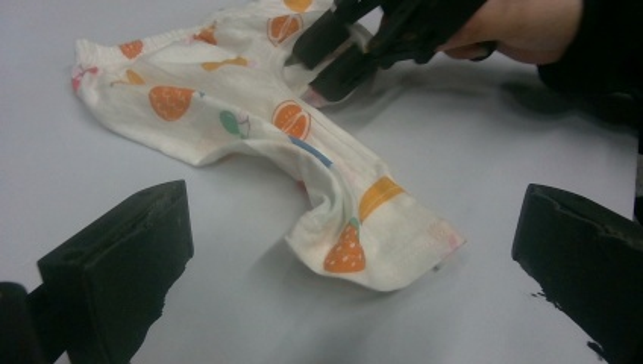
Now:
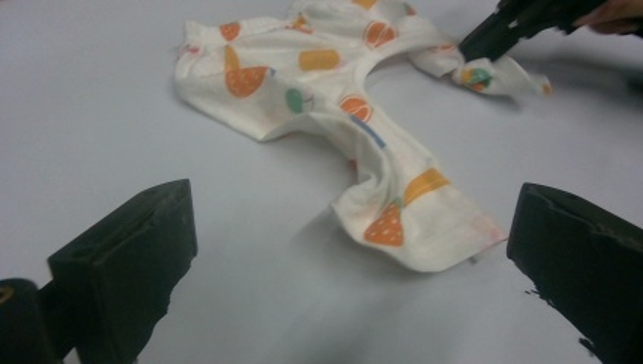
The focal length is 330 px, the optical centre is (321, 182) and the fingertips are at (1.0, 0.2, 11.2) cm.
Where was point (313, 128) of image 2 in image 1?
[252, 152]
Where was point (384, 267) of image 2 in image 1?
[349, 292]
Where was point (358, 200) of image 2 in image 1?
[313, 228]
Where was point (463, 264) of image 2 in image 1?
[426, 274]
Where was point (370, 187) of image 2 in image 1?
[324, 211]
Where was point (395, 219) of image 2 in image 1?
[353, 242]
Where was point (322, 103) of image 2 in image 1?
[258, 125]
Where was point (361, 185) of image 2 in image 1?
[314, 211]
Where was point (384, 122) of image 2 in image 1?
[324, 127]
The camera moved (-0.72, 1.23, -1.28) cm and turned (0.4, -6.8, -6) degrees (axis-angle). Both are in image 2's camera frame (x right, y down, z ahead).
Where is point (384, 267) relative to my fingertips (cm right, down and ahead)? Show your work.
Same point in image 1: (349, 292)
Lens distortion: small
Without the rotation = (349, 292) rotated by (-0.4, 6.8, 6) degrees = (377, 301)
Disparity in y = 301 - 267 = 34 px
Pixels from centre = 301 - 182 = 119 px
Depth = (focal length * move down - pixels from centre * move ahead) / disparity = (330 * 1.23 - 119 * (-1.28)) / 34 = (405.9 - (-152.32)) / 34 = 558.22 / 34 = 16.4 cm
Right of the camera = (x - centre x) * depth / focal length = (384 - 321) * 16.4 / 330 = 3.1 cm
Down from the camera = (y - centre y) * depth / focal length = (267 - 182) * 16.4 / 330 = 4.2 cm
From the fingertips = (right, down, depth) - fingertips = (3.1, 4.2, 16.4) - (1.0, 0.2, 11.2) = (2.1, 4.0, 5.2) cm
Between the fingers? no
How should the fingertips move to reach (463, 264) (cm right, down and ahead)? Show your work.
Same point in image 1: (426, 274)
Lens distortion: small
Without the rotation = (426, 274) rotated by (-0.4, 6.8, 6) degrees = (460, 294)
Disparity in y = 294 - 264 = 30 px
Pixels from centre = 294 - 182 = 112 px
Depth = (focal length * move down - pixels from centre * move ahead) / disparity = (330 * 1.23 - 112 * (-1.28)) / 30 = (405.9 - (-143.36)) / 30 = 549.26 / 30 = 18.3 cm
Right of the camera = (x - centre x) * depth / focal length = (463 - 321) * 18.3 / 330 = 7.9 cm
Down from the camera = (y - centre y) * depth / focal length = (264 - 182) * 18.3 / 330 = 4.5 cm
From the fingertips = (right, down, depth) - fingertips = (7.9, 4.5, 18.3) - (1.0, 0.2, 11.2) = (6.9, 4.3, 7.1) cm
Between the fingers? no
